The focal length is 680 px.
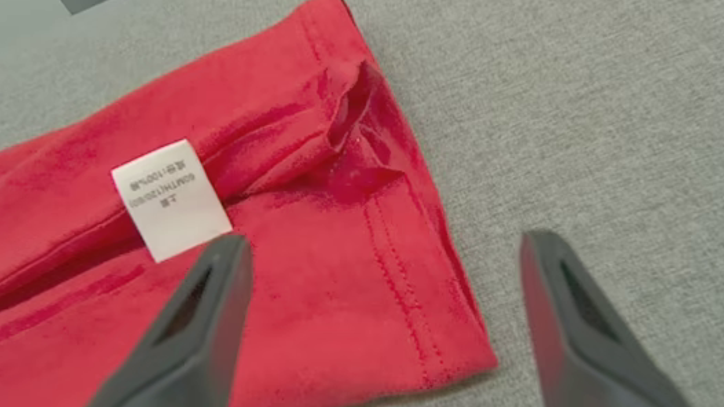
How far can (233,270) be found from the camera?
3.80 inches

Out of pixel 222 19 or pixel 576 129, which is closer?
pixel 576 129

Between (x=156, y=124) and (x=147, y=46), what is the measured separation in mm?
109

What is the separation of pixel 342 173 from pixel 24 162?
13.5 cm

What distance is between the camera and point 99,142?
0.254m

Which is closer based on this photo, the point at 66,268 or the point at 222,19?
the point at 66,268

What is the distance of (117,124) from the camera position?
0.255 meters

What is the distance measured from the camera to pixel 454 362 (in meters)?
0.167

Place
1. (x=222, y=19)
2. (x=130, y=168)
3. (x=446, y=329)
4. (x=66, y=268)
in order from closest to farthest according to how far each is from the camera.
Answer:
1. (x=446, y=329)
2. (x=130, y=168)
3. (x=66, y=268)
4. (x=222, y=19)

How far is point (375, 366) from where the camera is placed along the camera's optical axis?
0.568 feet

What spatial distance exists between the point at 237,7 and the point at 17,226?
15.4 centimetres

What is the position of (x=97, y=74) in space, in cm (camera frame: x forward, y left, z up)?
(34.0, 13.2, 6.4)

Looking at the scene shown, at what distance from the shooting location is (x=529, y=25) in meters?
0.253

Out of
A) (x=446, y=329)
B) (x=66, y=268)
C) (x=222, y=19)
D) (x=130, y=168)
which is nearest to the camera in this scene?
(x=446, y=329)

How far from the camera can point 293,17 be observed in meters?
0.268

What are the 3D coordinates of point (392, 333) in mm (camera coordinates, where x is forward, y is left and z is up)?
(176, -8, -34)

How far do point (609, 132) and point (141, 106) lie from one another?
16.7cm

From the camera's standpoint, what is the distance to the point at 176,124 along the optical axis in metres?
0.248

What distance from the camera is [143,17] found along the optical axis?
1.230 ft

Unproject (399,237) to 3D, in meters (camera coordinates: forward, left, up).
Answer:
(0.190, -0.011, -0.010)

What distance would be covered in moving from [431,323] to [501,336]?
0.75 inches

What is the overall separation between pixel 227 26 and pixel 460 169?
0.165 meters
